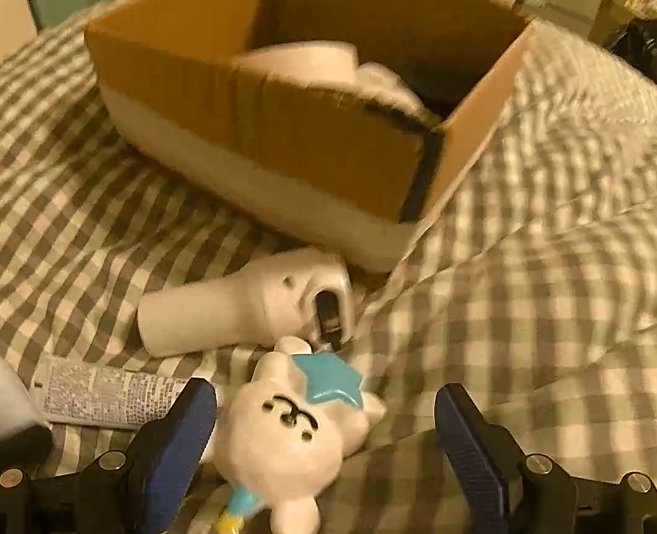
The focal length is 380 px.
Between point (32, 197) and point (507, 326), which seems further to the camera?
point (32, 197)

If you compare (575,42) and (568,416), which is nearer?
(568,416)

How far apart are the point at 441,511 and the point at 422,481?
1.3 cm

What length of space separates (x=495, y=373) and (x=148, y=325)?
15.1cm

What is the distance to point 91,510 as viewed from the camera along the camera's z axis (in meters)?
0.052

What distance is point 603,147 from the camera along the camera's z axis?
0.230 m

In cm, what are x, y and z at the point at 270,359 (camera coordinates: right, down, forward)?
(-2.0, 3.2, 13.0)

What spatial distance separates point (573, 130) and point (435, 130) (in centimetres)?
23.0

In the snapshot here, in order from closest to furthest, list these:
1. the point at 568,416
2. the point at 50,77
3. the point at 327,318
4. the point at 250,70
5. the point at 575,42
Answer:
the point at 568,416 < the point at 250,70 < the point at 327,318 < the point at 50,77 < the point at 575,42

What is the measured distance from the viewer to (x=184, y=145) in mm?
182

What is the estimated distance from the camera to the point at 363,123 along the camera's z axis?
117 mm

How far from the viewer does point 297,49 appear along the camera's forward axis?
0.494 ft

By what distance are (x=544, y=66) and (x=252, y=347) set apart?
382 millimetres

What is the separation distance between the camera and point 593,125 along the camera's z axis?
0.250 metres

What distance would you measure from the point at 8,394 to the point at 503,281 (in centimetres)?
20.7

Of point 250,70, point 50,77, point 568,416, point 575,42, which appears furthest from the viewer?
point 575,42

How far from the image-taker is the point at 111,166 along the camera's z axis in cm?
22.8

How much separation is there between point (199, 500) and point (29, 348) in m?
0.113

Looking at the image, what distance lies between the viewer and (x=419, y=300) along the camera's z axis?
0.172 m

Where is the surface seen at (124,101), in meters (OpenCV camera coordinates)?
(-0.119, -0.098, 0.185)

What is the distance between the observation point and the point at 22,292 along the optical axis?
16.4 centimetres

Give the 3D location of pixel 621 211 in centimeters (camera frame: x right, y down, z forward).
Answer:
(20.4, -4.1, 20.4)

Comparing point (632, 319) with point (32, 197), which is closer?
point (632, 319)
